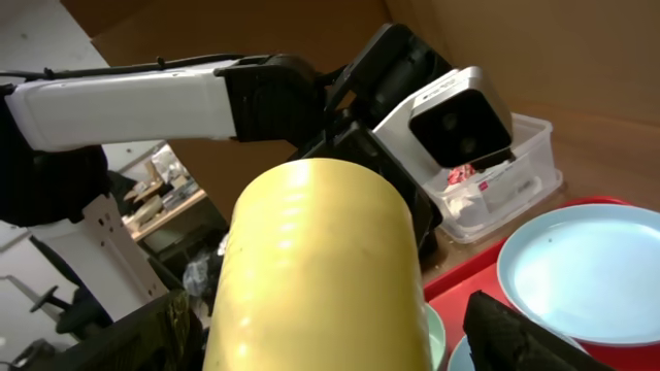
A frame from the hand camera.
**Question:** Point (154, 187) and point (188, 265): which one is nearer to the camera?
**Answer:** Point (154, 187).

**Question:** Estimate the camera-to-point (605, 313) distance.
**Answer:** 32.4 centimeters.

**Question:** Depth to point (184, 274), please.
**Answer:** 224.6 centimeters.

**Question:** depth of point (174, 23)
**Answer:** 76.1 centimeters.

